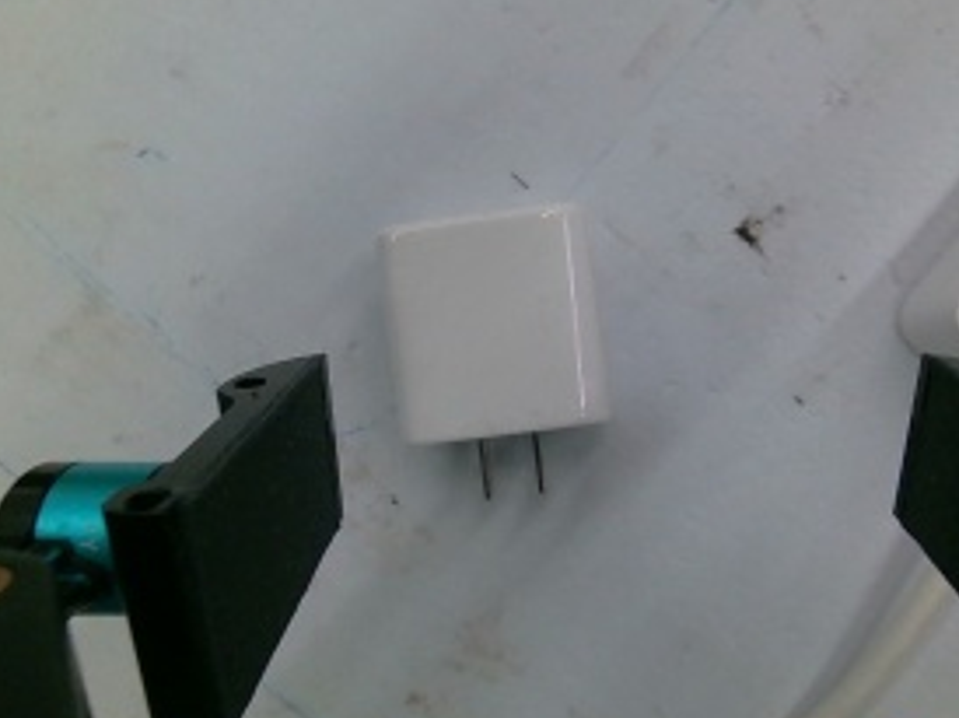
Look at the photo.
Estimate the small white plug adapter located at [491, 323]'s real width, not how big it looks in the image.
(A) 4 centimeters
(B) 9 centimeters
(A)
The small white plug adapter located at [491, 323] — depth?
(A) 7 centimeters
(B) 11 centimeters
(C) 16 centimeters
(C)
